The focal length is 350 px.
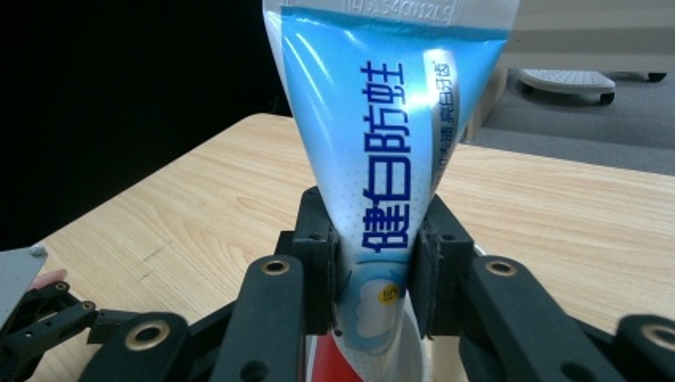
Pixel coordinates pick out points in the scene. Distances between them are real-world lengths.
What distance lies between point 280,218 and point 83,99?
122.0 centimetres

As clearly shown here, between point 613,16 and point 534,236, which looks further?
point 613,16

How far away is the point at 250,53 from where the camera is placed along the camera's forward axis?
163.1 cm

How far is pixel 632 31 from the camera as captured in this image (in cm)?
103.4

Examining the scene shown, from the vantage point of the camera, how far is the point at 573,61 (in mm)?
1159

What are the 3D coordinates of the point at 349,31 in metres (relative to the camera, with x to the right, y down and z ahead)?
(0.003, -0.037, 0.080)

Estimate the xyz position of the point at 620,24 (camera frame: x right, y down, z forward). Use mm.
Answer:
(857, -503, 1041)

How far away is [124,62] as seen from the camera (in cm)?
123.0

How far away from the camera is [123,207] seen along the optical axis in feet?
1.32

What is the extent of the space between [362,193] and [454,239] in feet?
0.07

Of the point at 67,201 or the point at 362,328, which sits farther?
the point at 67,201

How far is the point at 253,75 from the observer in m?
1.69

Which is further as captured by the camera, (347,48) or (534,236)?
(534,236)

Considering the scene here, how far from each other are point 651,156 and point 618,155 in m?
0.10

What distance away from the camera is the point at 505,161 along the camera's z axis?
35.2cm

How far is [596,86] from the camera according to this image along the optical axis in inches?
59.90

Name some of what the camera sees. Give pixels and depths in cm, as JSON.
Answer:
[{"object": "blue toothpaste tube", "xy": [390, 159], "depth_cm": 7.9}]

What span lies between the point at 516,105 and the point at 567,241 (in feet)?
5.44
